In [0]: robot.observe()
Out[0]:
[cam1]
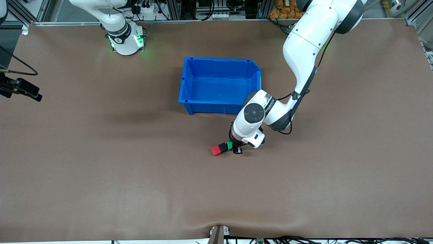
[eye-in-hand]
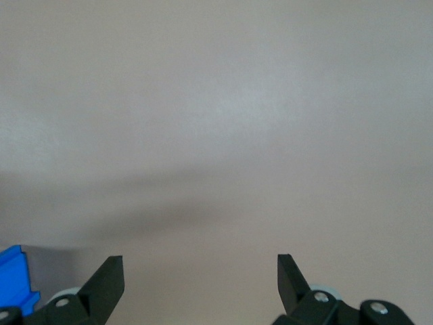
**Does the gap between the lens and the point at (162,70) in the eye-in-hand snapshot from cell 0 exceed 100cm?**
No.

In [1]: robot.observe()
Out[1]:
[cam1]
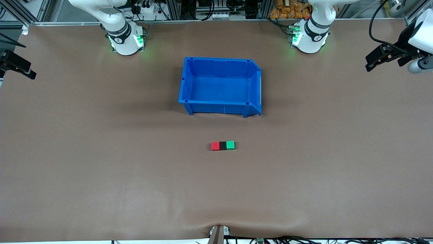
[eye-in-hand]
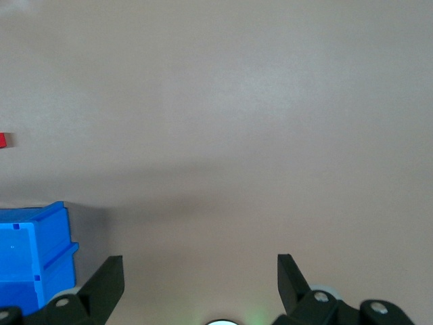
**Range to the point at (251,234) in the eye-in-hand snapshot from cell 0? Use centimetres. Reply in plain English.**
That's 61.6cm.

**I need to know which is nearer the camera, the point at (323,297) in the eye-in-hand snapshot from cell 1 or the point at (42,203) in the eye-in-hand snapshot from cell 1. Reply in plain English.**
The point at (323,297) in the eye-in-hand snapshot from cell 1 is closer to the camera.

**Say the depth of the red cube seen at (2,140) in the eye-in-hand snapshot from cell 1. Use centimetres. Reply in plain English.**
65.3cm, roughly.

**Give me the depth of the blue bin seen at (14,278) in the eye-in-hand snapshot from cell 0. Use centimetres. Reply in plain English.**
The blue bin seen at (14,278) in the eye-in-hand snapshot from cell 0 sits about 55.9cm away.

